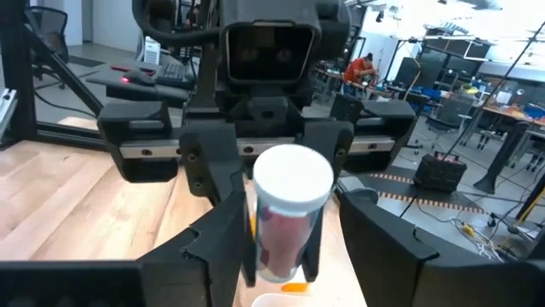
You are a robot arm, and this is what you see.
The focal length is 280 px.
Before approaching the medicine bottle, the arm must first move 0.1 inches to the left and 0.7 inches up.
